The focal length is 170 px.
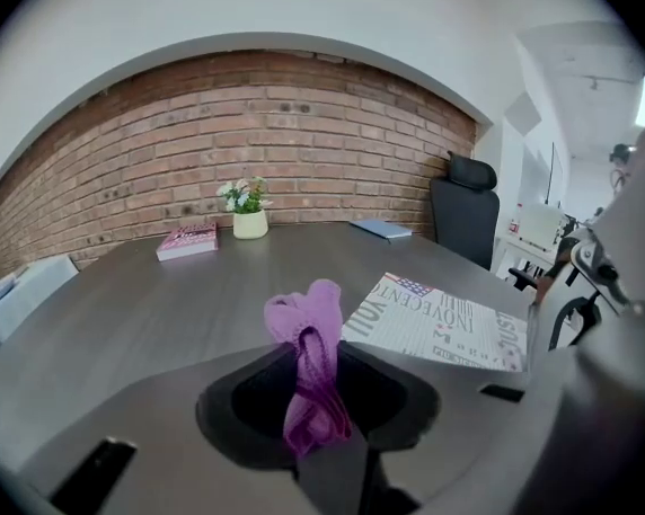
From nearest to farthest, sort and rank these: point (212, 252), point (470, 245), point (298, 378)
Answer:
point (298, 378) → point (212, 252) → point (470, 245)

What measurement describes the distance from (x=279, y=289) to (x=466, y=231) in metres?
0.942

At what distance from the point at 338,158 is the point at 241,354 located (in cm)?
69.5

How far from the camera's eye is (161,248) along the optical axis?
0.344 meters

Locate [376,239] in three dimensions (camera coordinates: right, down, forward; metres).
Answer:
(0.172, -0.058, 0.537)

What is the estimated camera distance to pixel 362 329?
16.3cm

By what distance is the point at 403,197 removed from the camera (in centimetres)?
77.1

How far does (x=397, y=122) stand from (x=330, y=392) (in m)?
0.923

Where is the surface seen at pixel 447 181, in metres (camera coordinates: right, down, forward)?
(0.587, -0.355, 0.672)

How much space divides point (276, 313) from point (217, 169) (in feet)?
2.096

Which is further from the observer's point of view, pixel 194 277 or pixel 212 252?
pixel 212 252

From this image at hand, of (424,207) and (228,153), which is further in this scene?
(424,207)

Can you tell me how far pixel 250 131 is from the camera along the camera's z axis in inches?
19.35

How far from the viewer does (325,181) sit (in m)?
0.644

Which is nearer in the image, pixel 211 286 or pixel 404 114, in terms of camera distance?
pixel 211 286

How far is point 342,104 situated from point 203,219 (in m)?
0.696

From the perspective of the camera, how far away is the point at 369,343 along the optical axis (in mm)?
148

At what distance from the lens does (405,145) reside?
668 mm

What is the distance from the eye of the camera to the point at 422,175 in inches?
29.65

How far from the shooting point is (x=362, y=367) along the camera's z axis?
71mm

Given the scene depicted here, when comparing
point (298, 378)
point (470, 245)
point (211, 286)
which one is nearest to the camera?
point (298, 378)

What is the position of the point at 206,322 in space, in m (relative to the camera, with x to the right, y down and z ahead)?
(-0.154, 0.088, 0.191)

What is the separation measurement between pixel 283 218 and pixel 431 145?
2.690ft
